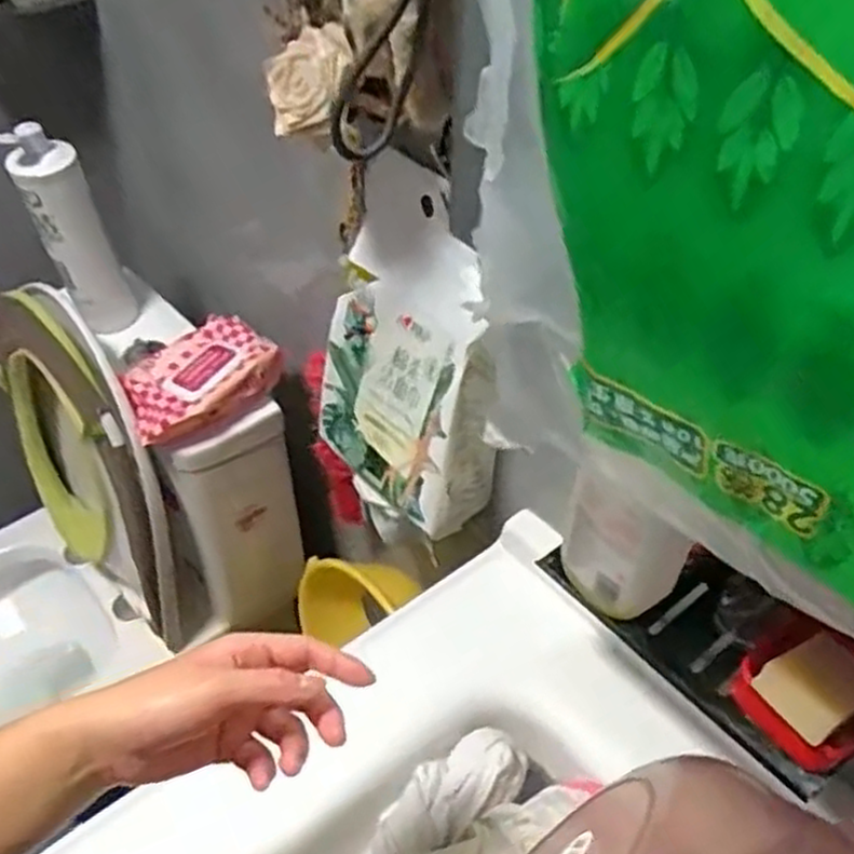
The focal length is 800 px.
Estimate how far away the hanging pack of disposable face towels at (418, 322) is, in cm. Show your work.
Edges: (392, 149), (411, 526)
Actual size ≈ 36.5 cm
Size in pixels = sqrt((411 - 392)^2 + (526 - 149)^2) = 377 px
Depth = focal length * actual size / size in pixels = 800 * 36.5 / 377 = 77.5 cm
